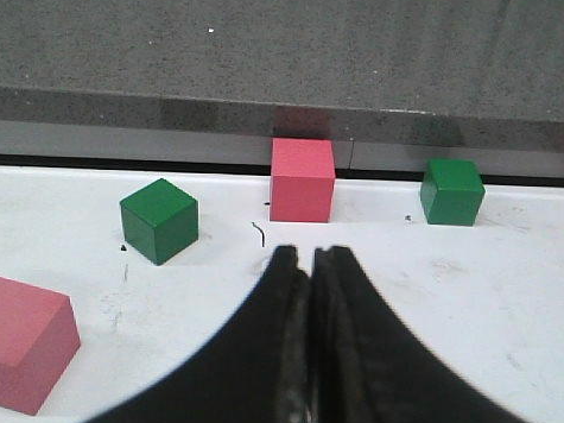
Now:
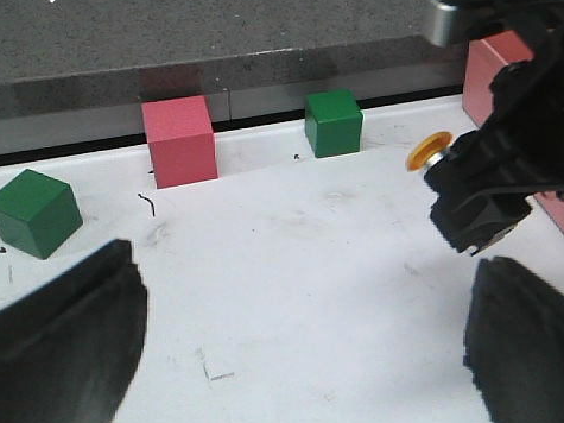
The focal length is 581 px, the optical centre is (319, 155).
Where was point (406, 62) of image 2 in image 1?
[537, 146]
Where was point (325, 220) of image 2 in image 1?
[429, 289]
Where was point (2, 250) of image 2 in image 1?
[123, 248]
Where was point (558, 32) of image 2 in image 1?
out of view
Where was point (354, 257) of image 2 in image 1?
[454, 334]
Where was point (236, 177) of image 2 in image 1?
[346, 226]
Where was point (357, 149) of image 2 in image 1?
[471, 223]
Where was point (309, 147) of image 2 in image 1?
[422, 212]
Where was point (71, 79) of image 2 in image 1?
[217, 103]
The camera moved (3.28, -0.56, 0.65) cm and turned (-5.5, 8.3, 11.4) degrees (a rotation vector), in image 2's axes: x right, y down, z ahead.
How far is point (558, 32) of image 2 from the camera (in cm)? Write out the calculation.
Same point in image 1: out of view, so can't triangulate
Depth ~ 28.5 cm
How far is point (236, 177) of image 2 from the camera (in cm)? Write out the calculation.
Same point in image 1: (346, 226)
Lens distortion: small
Without the rotation = (346, 226) rotated by (5.5, -8.3, -11.4) degrees = (270, 172)
Disparity in x = 270 - 236 = 34 px
Pixels from centre = 270 - 319 = -49 px
Depth = (focal length * move right - pixels from centre * move ahead) / disparity = (581 * 3.28 - (-49) * 0.65) / 34 = (1905.68 - (-31.85)) / 34 = 1937.53 / 34 = 57.0 cm
